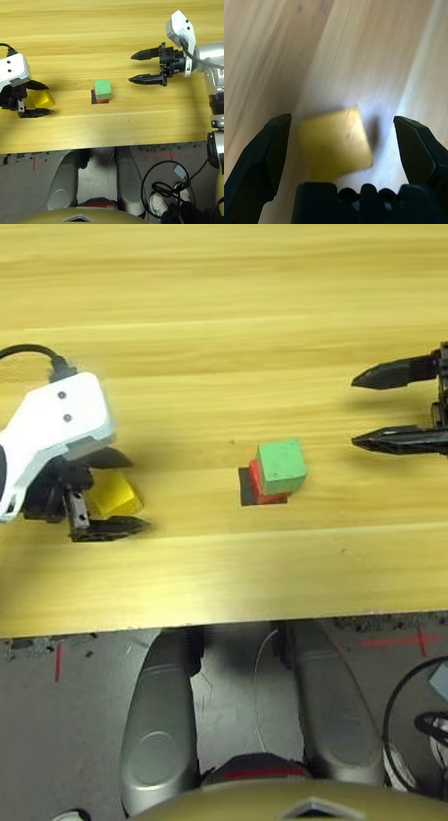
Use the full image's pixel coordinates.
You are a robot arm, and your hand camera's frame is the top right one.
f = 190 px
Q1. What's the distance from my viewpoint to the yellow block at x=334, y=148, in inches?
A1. 4.3 inches

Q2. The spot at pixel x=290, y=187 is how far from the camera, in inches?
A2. 5.6 inches

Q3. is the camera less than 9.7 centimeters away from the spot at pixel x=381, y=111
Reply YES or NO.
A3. NO

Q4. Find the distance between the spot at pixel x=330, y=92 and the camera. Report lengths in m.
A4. 0.150 meters

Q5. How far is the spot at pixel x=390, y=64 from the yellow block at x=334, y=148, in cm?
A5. 8.8 centimeters

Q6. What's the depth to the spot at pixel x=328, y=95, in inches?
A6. 5.9 inches

